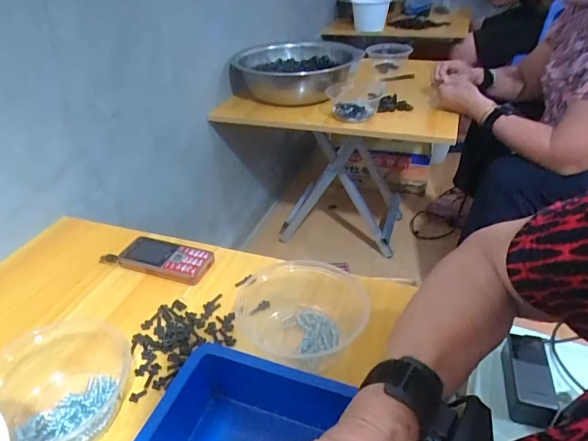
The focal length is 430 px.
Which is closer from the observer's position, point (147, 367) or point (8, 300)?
point (147, 367)

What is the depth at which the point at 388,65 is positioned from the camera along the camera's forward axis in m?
1.323

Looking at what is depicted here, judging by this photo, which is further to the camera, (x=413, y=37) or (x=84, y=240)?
(x=413, y=37)

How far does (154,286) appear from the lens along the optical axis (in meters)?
0.568

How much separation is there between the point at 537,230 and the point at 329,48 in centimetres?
103.0

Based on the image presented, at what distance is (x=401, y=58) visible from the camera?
4.316 feet

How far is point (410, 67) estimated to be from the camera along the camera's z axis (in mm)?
1292

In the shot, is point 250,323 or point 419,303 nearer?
point 419,303

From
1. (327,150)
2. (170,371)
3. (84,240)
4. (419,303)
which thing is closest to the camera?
(419,303)

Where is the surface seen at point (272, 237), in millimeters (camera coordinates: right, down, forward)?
(-79, 60, 1545)

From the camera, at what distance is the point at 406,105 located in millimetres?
1079

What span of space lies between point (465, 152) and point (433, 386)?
4.421 ft

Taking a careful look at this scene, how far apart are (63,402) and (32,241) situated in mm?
329

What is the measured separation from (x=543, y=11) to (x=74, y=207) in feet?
6.234

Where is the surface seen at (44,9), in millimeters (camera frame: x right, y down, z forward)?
(-373, -315, 626)

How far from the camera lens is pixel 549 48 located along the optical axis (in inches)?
41.59

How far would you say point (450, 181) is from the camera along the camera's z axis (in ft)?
5.480

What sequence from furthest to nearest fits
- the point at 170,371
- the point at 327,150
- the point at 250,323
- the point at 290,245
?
the point at 290,245 → the point at 327,150 → the point at 250,323 → the point at 170,371

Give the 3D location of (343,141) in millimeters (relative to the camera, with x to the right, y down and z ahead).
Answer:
(144, -229, 1261)

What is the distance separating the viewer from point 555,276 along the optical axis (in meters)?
0.309

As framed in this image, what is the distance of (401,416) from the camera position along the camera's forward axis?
0.896ft

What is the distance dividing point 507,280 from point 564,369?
0.462 meters

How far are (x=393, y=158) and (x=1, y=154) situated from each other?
141.8 cm
